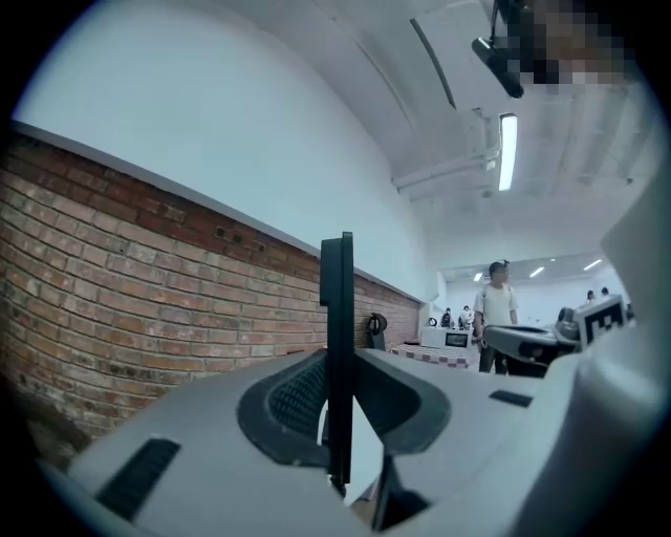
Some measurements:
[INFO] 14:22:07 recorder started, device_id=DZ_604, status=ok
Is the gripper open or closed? The gripper looks closed, with its dark fingers pressed together.
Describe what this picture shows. A fisheye view over a pale gripper with dark fingers shows a large white room with a brick wall on the left and a person in a light top standing on the right.
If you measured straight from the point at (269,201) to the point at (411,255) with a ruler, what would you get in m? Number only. 1.97
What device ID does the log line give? DZ_604
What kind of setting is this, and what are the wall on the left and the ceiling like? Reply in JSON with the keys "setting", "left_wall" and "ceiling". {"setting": "large indoor room", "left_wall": "red brick below, plain white above", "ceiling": "white with long strip lights"}
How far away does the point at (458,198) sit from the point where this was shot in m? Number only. 2.21
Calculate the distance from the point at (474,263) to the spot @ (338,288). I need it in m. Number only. 3.24
